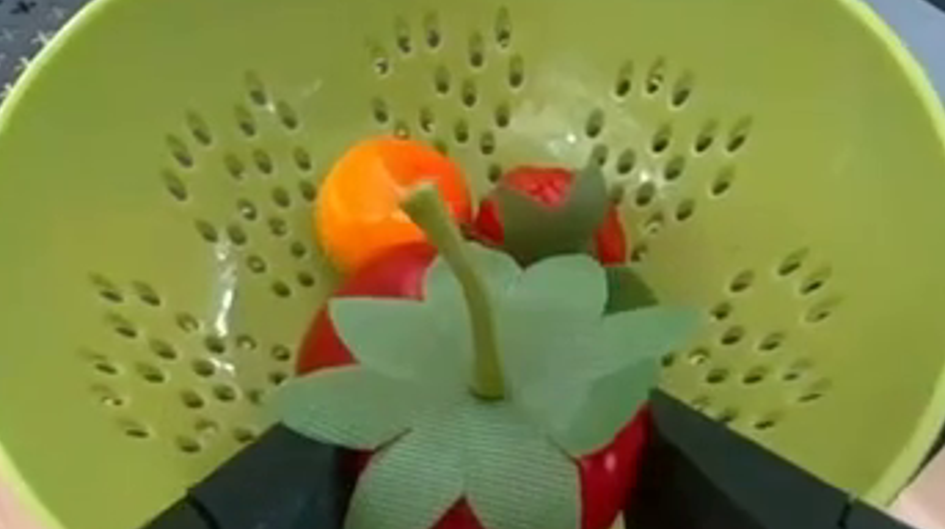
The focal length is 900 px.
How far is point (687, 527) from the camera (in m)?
0.084
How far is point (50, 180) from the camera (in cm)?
15.6
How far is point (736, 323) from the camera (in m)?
0.164
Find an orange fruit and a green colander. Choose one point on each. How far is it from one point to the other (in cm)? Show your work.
Orange fruit: pixel (381, 166), depth: about 17.9 cm
Green colander: pixel (505, 12), depth: about 19.1 cm
Difference across the image: about 4.3 cm
Depth difference = 19.1 - 17.9 = 1.2 cm
Distance = sqrt(difference across the image^2 + depth difference^2) = sqrt(4.3^2 + 1.2^2) = 4.5 cm
